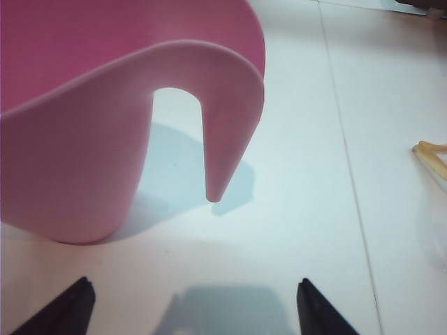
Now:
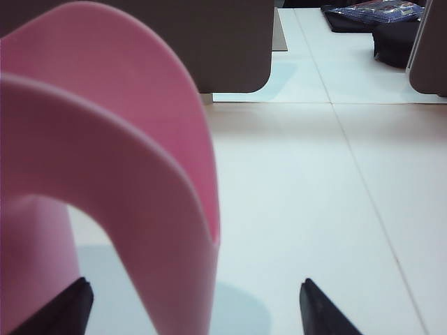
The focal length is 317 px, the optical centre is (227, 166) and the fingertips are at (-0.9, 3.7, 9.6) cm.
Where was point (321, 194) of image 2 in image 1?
[298, 90]
